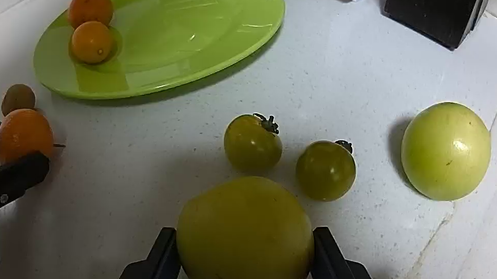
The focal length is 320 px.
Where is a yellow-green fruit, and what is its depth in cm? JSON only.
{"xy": [244, 235], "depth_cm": 9.4}
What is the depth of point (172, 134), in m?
0.181
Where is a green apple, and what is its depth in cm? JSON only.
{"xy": [446, 142], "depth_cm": 12.3}
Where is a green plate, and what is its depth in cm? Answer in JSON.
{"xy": [184, 22], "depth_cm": 25.3}
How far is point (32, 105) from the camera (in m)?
0.194
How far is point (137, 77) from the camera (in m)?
0.197
